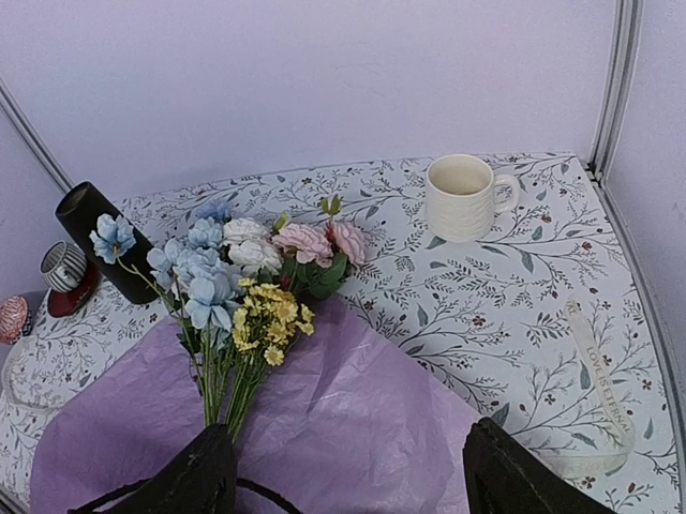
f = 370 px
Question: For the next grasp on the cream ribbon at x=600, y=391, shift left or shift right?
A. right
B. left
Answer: A

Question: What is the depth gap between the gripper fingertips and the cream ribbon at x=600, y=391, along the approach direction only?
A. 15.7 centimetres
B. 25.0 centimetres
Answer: A

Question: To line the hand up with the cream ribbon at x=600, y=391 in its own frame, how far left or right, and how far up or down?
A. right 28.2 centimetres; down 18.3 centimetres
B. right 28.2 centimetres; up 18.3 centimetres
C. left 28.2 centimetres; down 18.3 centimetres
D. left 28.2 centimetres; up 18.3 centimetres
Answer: A

